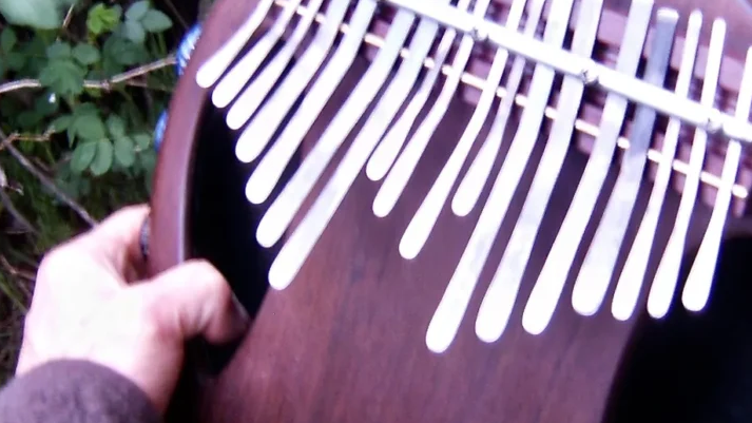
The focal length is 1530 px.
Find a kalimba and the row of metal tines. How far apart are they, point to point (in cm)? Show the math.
Kalimba: pixel (559, 271), depth ≈ 45.0 cm
Row of metal tines: pixel (412, 108), depth ≈ 47.6 cm
Difference across the image ≈ 6.8 cm
Depth difference = 47.6 - 45.0 = 2.6 cm
Total distance = √(difference across the image² + depth difference²) = √(6.8² + 2.6²) = 7.3 cm
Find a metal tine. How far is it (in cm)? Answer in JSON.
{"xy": [507, 172], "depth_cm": 46.1}
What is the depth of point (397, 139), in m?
0.48
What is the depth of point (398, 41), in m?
0.48
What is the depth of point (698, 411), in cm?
57.2
